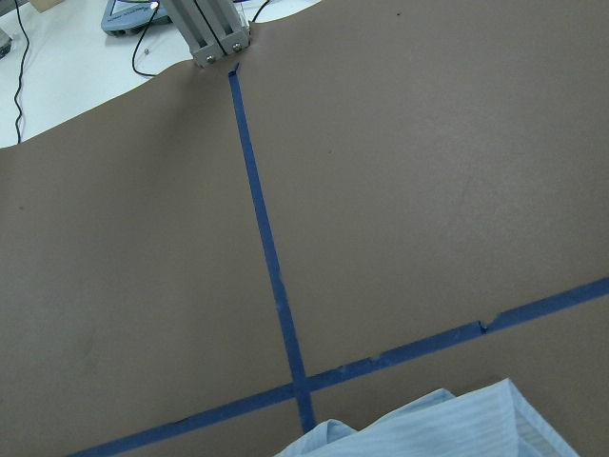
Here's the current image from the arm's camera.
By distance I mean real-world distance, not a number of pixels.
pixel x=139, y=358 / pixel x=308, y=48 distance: 34.6 centimetres
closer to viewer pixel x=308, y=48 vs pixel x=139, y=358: pixel x=139, y=358
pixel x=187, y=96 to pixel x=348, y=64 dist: 18.5 centimetres
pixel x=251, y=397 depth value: 30.8 centimetres
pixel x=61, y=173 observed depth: 50.5 centimetres
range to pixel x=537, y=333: 26.9 centimetres
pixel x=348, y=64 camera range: 43.7 centimetres
